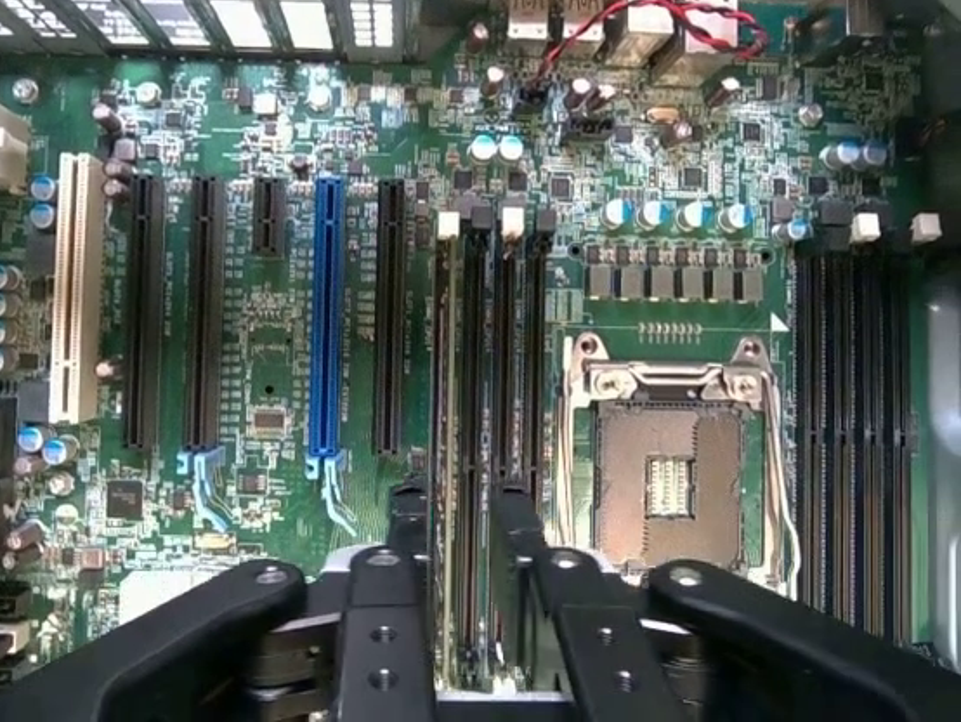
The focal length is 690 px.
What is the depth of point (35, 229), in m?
0.225
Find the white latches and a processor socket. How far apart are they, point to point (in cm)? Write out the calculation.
White latches: at (450, 224), depth ≈ 21.2 cm
Processor socket: at (666, 488), depth ≈ 22.8 cm
Difference in the image plane ≈ 11.4 cm
Depth difference = 22.8 − 21.2 = 1.6 cm
Total distance = √(difference in the image plane² + depth difference²) = √(11.4² + 1.6²) = 11.5 cm
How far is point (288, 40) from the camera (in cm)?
22.2
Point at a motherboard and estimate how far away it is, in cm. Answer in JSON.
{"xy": [269, 117], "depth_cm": 23.3}
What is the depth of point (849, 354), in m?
0.229
